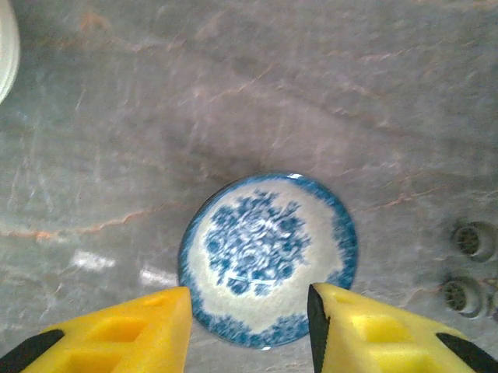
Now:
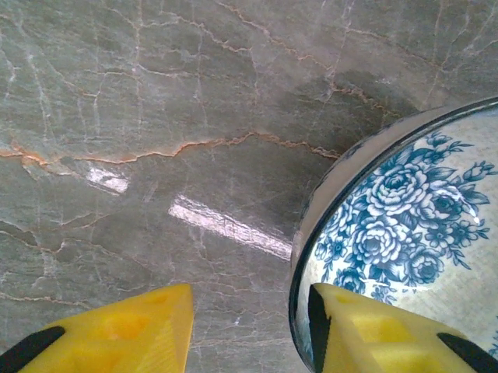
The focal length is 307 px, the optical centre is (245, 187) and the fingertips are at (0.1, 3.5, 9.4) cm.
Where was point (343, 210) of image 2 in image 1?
[224, 240]
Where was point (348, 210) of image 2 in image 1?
[228, 239]
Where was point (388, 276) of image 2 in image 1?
[264, 277]
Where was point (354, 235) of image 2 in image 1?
[236, 255]
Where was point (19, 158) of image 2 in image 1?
[34, 236]
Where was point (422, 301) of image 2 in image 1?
[285, 289]
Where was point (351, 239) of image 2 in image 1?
[234, 257]
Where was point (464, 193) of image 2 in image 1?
[292, 220]
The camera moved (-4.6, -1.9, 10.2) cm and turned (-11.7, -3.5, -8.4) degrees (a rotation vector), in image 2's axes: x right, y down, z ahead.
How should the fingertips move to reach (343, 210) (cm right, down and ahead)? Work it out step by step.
Match in image 1: (224, 240)
Lens distortion: small
With the camera's turn undone = (224, 240) rotated by (11.7, 3.5, 8.4) degrees = (240, 175)
Parallax in x = 240 − 343 = -103 px
Pixels from centre = 240 − 245 = -5 px
Depth = (focal length × move right − pixels from centre × move ahead) / parallax = (307 × (-4.6) − (-5) × 10.2) / (-103) = (-1412.2 − (-51)) / (-103) = -1361.2 / (-103) = 13.2 cm
Right of the camera = (x − centre x) × depth / focal length = (343 − 245) × 13.2 / 307 = 4.2 cm
Down from the camera = (y − centre y) × depth / focal length = (210 − 187) × 13.2 / 307 = 1.0 cm
From the fingertips = (right, down, depth) − fingertips = (4.2, 1.0, 13.2) − (0.1, 3.5, 9.4) = (4.1, -2.5, 3.8) cm
Is that point where the fingertips would close? no
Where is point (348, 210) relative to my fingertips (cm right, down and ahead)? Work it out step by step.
Match in image 1: (228, 239)
Lens distortion: small
With the camera's turn undone = (228, 239) rotated by (11.7, 3.5, 8.4) degrees = (244, 174)
Parallax in x = 244 − 348 = -104 px
Pixels from centre = 244 − 245 = -1 px
Depth = (focal length × move right − pixels from centre × move ahead) / parallax = (307 × (-4.6) − (-1) × 10.2) / (-104) = (-1412.2 − (-10.2)) / (-104) = -1402 / (-104) = 13.5 cm
Right of the camera = (x − centre x) × depth / focal length = (348 − 245) × 13.5 / 307 = 4.5 cm
Down from the camera = (y − centre y) × depth / focal length = (210 − 187) × 13.5 / 307 = 1.0 cm
From the fingertips = (right, down, depth) − fingertips = (4.5, 1.0, 13.5) − (0.1, 3.5, 9.4) = (4.4, -2.5, 4.1) cm
Is that point where the fingertips would close? no
